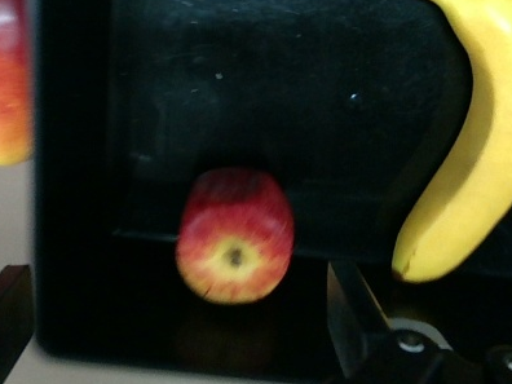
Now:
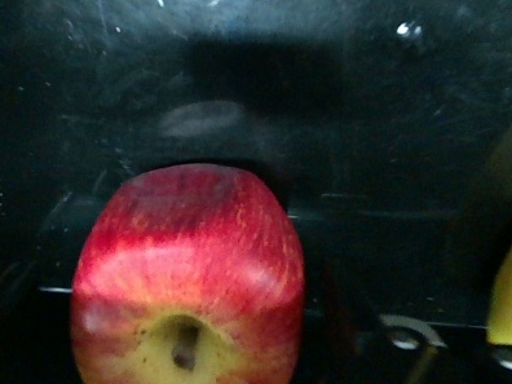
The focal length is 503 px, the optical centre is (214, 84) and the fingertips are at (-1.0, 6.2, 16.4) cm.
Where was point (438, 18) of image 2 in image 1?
[371, 92]
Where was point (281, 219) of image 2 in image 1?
[283, 197]
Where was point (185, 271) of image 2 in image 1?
[238, 220]
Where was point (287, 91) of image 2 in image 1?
[287, 127]
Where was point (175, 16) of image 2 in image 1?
[226, 84]
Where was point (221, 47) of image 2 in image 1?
[251, 102]
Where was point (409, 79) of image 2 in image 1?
[354, 123]
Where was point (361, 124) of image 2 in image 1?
[327, 146]
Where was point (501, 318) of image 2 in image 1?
[397, 255]
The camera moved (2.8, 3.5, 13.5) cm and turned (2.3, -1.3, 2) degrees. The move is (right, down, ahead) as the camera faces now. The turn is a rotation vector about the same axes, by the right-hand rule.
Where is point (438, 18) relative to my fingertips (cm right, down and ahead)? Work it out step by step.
In image 1: (371, 92)
Lens distortion: small
With the camera's turn undone = (371, 92) rotated by (-2.3, 1.3, -2) degrees = (384, 107)
Shift in y = 107 - 18 = 89 px
Pixels from centre = 107 - 84 = 23 px
Depth = (focal length * move down - pixels from centre * move ahead) / shift = (503 * 3.5 - 23 * 13.5) / 89 = (1760.5 - 310.5) / 89 = 1450 / 89 = 16.3 cm
Right of the camera = (x - centre x) * depth / focal length = (438 - 214) * 16.3 / 503 = 7.3 cm
Down from the camera = (y - centre y) * depth / focal length = (18 - 84) * 16.3 / 503 = -2.1 cm
Offset = (right, down, depth) - fingertips = (7.3, -2.1, 16.3) - (-1.0, 6.2, 16.4) = (8.3, -8.3, -0.1) cm
Is that point where the fingertips would close? no
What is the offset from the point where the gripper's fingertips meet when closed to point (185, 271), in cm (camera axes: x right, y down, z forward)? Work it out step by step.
In image 1: (238, 220)
Lens distortion: small
With the camera's turn undone = (238, 220) rotated by (-2.3, 1.3, -2) degrees = (255, 241)
Shift in x = 255 - 185 = 70 px
Pixels from centre = 255 - 214 = 41 px
Depth = (focal length * move right - pixels from centre * move ahead) / shift = (503 * 2.8 - 41 * 13.5) / 70 = (1408.4 - 553.5) / 70 = 854.9 / 70 = 12.2 cm
Right of the camera = (x - centre x) * depth / focal length = (185 - 214) * 12.2 / 503 = -0.7 cm
Down from the camera = (y - centre y) * depth / focal length = (271 - 84) * 12.2 / 503 = 4.5 cm
Offset = (right, down, depth) - fingertips = (-0.7, 4.5, 12.2) - (-1.0, 6.2, 16.4) = (0.3, -1.7, -4.2) cm
Is that point where the fingertips would close? no
